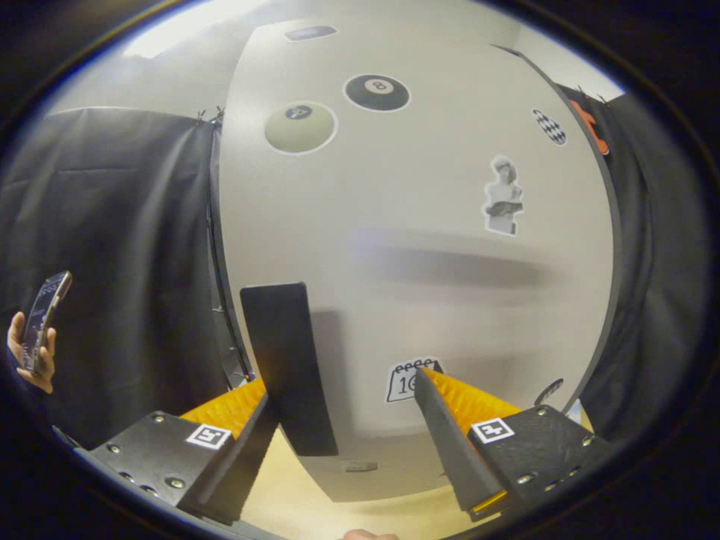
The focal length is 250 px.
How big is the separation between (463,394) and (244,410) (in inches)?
4.27

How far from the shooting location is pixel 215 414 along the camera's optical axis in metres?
0.08

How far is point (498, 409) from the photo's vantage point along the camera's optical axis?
8.2 centimetres

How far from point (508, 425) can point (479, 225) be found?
12.3cm

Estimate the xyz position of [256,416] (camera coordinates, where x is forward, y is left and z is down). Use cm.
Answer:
(8.4, 4.6, 7.5)

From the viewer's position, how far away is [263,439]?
0.08 m

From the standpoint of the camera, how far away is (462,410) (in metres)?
0.09

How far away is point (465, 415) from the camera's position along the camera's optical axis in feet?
0.28

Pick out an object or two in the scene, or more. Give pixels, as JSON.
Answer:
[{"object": "pale grey cabinet door", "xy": [421, 247]}, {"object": "phone", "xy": [43, 319]}, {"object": "black cloth wall", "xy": [121, 247]}]

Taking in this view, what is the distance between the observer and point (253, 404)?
0.09 m

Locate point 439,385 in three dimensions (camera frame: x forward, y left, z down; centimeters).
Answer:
(11.6, -4.4, 7.1)

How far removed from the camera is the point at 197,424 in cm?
6.3

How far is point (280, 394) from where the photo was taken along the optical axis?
106 millimetres
